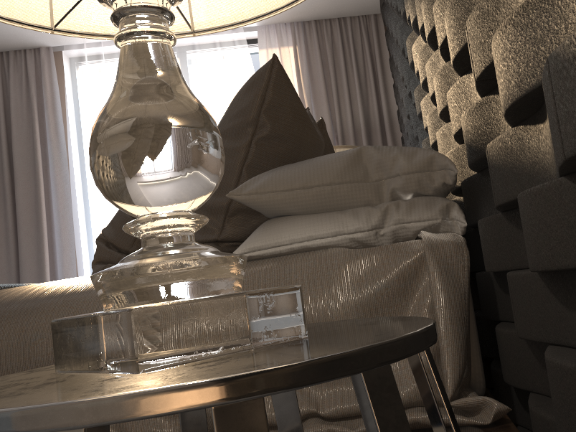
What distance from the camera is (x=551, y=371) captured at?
0.71 meters

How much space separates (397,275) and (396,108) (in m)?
3.70

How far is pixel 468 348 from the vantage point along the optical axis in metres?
1.07

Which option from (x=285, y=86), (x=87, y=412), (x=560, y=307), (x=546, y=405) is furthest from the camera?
(x=285, y=86)

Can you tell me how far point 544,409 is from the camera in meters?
0.88

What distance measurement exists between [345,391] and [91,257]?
12.7 feet

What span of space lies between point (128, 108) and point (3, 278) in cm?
436

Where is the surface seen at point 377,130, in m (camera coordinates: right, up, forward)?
(0.67, 0.64, 4.67)

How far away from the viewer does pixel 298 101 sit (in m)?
1.63

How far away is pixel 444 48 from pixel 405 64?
1589mm

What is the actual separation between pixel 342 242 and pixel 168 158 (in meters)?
0.72

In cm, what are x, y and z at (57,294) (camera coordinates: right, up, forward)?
(-46, -16, 133)

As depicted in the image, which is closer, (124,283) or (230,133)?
(124,283)

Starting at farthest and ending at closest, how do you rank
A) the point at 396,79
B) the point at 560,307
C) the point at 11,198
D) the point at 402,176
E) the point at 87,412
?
1. the point at 11,198
2. the point at 396,79
3. the point at 402,176
4. the point at 560,307
5. the point at 87,412

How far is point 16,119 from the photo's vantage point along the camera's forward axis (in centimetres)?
470

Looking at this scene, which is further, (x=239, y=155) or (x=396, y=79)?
(x=396, y=79)

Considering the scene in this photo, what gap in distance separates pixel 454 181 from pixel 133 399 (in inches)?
37.9

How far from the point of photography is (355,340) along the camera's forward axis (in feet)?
1.60

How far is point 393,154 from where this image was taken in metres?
1.29

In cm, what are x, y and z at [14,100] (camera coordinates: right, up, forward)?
(-194, 83, 472)

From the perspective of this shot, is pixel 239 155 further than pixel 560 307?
Yes

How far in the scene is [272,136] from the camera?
63.3 inches

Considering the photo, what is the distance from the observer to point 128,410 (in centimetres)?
38
